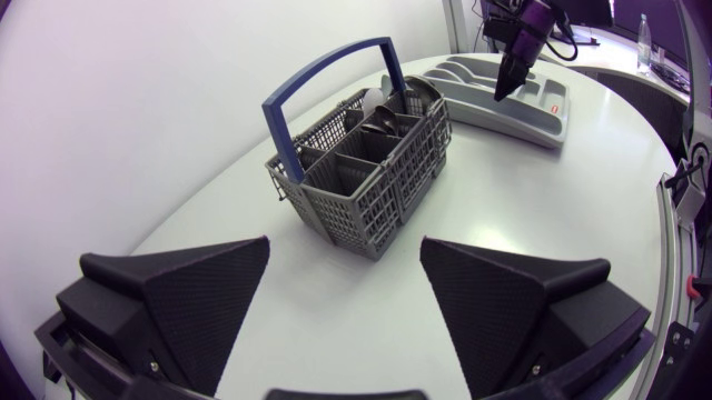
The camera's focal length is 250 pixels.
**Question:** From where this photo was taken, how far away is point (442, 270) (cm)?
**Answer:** approximately 8.7 centimetres

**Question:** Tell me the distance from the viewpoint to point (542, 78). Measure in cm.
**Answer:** approximately 43.5 centimetres

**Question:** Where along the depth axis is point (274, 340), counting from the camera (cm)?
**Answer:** approximately 24.8 centimetres

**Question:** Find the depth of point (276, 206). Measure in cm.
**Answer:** approximately 43.2 centimetres

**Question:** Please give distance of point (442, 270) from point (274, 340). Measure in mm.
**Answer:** approximately 254 millimetres

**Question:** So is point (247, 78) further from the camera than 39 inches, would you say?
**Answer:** no

